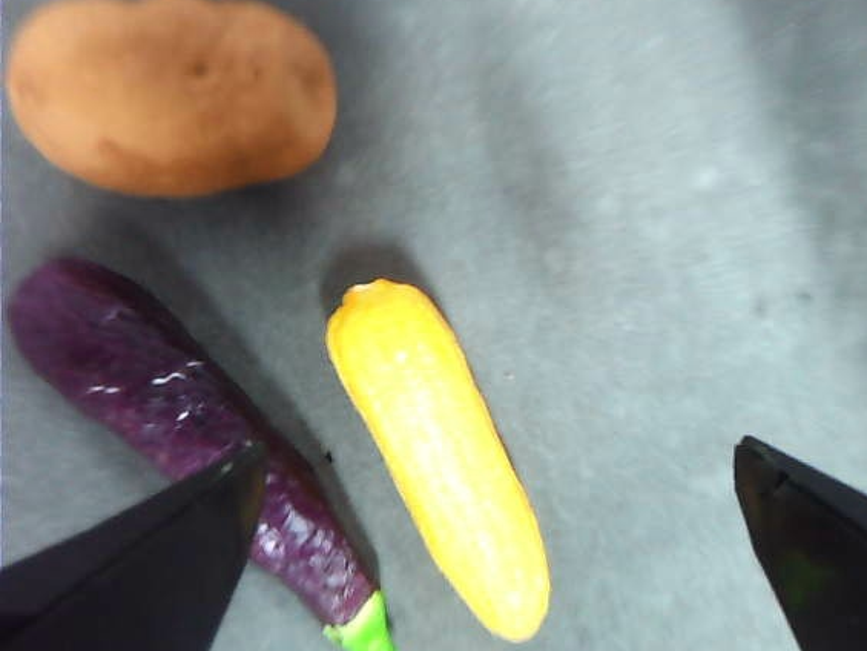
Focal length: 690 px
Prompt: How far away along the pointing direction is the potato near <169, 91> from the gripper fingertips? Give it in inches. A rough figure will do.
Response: 4 inches

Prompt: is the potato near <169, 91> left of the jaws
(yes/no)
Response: yes

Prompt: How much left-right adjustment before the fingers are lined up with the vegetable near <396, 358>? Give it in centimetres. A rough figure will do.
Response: left: 3 centimetres

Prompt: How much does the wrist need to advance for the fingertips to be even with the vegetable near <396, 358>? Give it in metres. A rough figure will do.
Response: 0.09 metres

